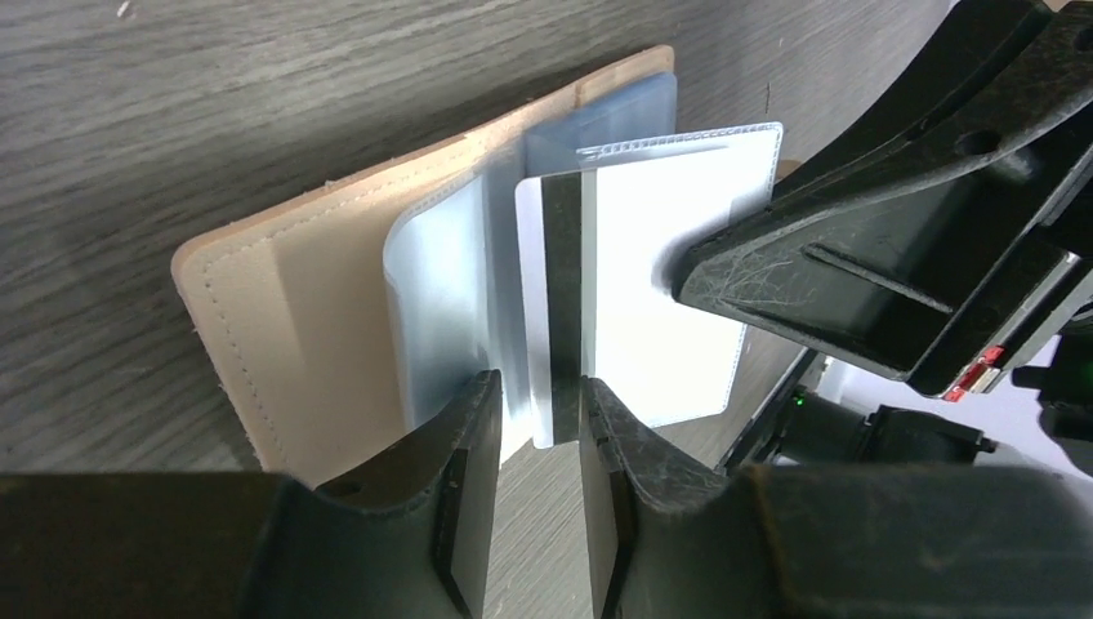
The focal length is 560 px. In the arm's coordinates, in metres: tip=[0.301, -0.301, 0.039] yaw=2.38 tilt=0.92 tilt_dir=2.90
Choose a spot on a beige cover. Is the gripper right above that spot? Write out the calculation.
Beige cover: pixel (279, 276)
Going straight down, the gripper lands at: (534, 379)
Error right in the picture ≈ -0.053 m
Error up in the picture ≈ 0.042 m
Picture right, in the arm's axes = (cos(yaw), sin(yaw)) = (cos(2.38), sin(2.38)) = (-0.724, 0.690)
Picture up, in the arm's axes = (-sin(yaw), cos(yaw)) = (-0.690, -0.724)
Move = error right · picture right + error up · picture up = -0.053 · (-0.724, 0.690) + 0.042 · (-0.690, -0.724) = (0.009, -0.067) m
New position = tip + move = (0.301, -0.301) + (0.009, -0.067) = (0.310, -0.368) m
Length of the move = √(0.009² + (-0.067)²) = 0.068 m
Lined up (within 0.02 m)? 0.068 ≥ 0.02, so no
